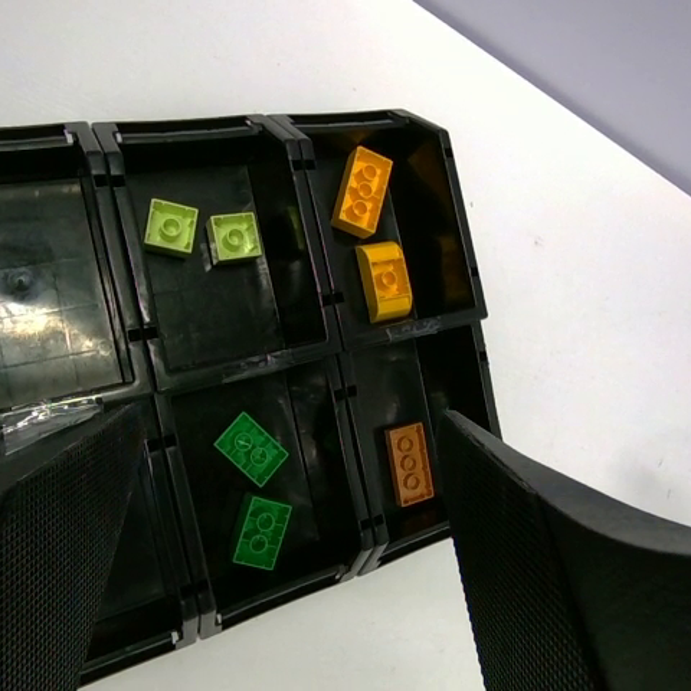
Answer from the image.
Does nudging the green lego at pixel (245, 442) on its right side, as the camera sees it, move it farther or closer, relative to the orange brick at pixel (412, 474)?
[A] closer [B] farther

B

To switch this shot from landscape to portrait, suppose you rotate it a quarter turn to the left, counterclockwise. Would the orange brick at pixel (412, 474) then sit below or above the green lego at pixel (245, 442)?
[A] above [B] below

A

